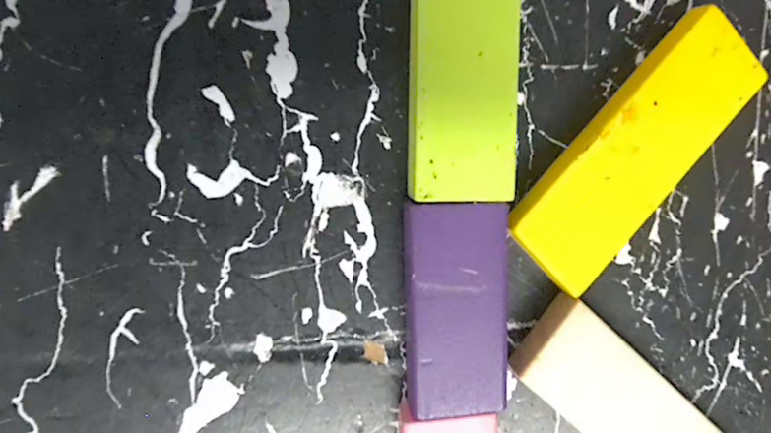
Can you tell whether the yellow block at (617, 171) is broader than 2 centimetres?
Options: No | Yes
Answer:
Yes
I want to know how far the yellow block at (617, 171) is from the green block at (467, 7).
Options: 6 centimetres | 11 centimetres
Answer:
6 centimetres
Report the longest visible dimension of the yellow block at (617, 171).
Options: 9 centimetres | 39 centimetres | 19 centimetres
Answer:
9 centimetres
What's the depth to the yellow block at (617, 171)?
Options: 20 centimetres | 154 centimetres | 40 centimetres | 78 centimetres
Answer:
20 centimetres
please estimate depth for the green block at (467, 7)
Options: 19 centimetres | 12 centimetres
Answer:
19 centimetres
